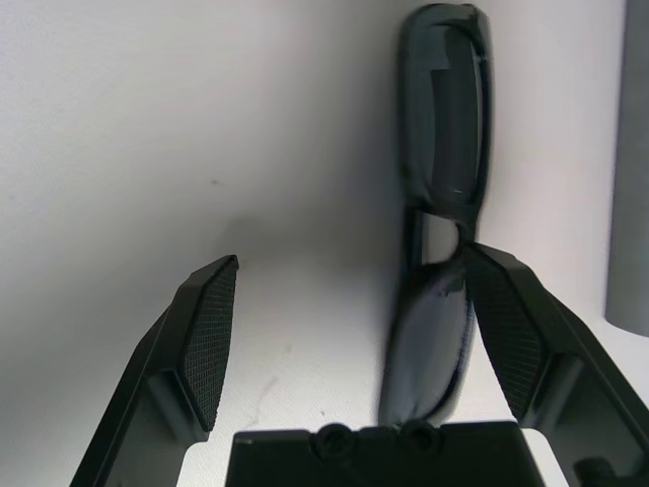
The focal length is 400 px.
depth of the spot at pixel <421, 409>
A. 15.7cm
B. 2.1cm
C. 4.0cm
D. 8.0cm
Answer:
A
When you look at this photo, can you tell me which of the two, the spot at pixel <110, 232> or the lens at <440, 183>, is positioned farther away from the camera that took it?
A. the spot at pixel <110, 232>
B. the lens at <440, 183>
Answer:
B
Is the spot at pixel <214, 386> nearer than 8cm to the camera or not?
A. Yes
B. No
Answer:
B
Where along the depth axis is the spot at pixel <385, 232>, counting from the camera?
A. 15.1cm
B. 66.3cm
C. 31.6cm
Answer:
A
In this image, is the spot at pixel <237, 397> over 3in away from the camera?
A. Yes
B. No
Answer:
A
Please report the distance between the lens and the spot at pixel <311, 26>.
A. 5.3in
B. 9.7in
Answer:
A
